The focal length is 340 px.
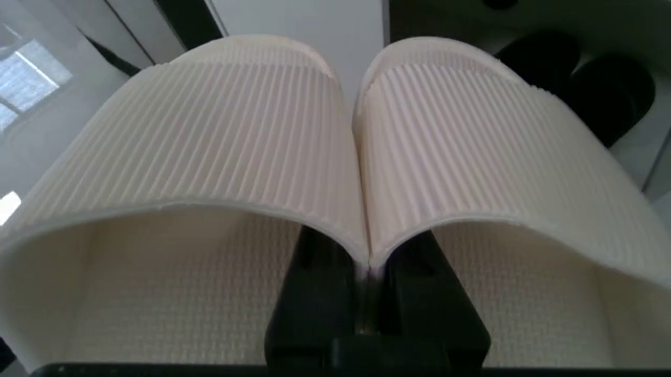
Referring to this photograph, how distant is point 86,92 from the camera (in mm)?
1376

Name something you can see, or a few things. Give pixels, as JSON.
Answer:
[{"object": "cream slippers", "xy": [262, 115]}]

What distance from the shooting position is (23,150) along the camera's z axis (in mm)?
1247

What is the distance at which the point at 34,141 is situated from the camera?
128.3 centimetres
